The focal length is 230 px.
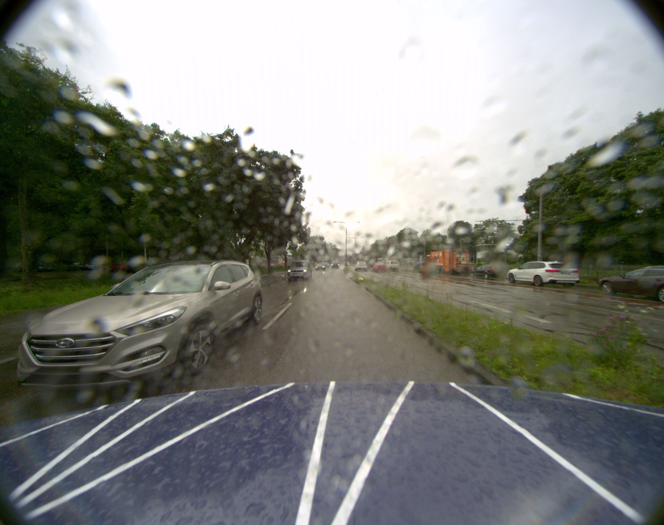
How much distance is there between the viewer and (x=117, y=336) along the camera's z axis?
2.59 metres

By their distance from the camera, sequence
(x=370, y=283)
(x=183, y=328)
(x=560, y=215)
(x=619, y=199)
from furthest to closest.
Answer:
(x=560, y=215), (x=619, y=199), (x=370, y=283), (x=183, y=328)

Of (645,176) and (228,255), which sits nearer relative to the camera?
(645,176)

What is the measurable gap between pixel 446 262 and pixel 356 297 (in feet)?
82.4

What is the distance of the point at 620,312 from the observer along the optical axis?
7889 millimetres

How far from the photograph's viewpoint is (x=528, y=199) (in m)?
37.6

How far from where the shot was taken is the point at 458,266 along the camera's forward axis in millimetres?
28775

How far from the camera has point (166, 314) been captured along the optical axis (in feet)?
10.5

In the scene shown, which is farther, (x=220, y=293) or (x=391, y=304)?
(x=391, y=304)

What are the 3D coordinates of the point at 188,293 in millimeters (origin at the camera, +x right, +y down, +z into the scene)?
(-2623, 518, 4221)

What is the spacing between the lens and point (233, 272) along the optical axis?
17.3 feet

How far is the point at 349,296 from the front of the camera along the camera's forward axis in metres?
10.7

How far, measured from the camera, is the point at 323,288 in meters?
14.6

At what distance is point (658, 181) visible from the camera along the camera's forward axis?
20.0 meters

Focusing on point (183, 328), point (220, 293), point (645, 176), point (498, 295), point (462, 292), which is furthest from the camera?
point (645, 176)

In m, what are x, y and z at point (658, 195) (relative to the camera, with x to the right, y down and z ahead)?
(27.99, -5.99, 20.08)

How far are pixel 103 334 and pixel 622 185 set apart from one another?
129 ft

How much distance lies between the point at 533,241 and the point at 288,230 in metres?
35.2

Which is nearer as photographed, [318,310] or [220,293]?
[220,293]

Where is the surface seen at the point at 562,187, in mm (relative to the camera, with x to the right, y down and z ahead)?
(30820, -10495, 31376)

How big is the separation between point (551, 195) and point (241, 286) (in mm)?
43211

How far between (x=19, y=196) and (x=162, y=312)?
18.7 meters

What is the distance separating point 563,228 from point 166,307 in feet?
149
